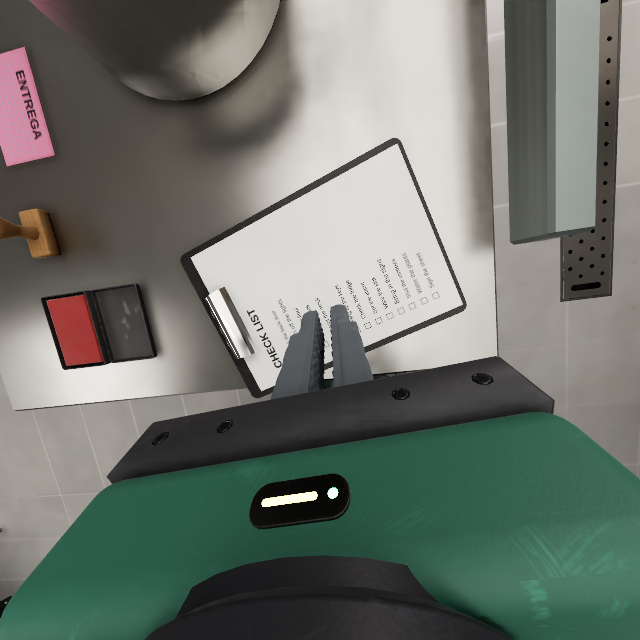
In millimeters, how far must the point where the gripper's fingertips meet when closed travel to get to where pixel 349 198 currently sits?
196

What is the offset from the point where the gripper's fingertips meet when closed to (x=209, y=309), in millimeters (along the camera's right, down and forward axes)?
(-160, -17, 161)

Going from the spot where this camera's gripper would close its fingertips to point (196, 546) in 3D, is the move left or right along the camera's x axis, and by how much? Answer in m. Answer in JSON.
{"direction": "left", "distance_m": 0.027}

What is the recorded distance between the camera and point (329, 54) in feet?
0.939

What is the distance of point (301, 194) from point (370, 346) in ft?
0.707

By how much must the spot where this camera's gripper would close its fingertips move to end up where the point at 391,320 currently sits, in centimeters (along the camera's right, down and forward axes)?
(8.9, -0.1, 14.0)

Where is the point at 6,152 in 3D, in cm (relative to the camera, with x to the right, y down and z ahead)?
(-42.7, -22.8, 33.7)

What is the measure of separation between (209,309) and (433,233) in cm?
31.1

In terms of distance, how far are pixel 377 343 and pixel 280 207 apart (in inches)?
8.57

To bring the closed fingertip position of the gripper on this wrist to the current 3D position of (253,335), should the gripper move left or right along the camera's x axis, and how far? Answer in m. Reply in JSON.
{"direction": "left", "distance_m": 0.098}

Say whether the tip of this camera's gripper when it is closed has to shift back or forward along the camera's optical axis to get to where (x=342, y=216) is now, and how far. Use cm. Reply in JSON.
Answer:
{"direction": "forward", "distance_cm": 12.4}

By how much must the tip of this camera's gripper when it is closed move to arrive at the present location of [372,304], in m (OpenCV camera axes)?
(0.063, -0.022, 0.138)

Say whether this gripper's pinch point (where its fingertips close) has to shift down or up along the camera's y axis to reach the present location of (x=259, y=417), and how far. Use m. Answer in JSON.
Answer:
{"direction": "down", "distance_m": 0.026}

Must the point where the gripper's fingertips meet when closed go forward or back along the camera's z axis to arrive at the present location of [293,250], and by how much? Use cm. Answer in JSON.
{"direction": "forward", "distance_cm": 13.6}

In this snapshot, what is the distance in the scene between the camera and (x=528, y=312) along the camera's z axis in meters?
1.159

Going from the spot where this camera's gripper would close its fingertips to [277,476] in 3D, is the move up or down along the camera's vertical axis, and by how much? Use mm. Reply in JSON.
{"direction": "down", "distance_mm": 31}

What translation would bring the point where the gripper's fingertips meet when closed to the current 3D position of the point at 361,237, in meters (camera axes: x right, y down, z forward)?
(0.047, -0.106, 0.126)

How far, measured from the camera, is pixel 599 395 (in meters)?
1.192

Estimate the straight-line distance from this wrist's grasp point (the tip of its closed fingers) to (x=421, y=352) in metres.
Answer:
0.202

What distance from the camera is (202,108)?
1.010 ft
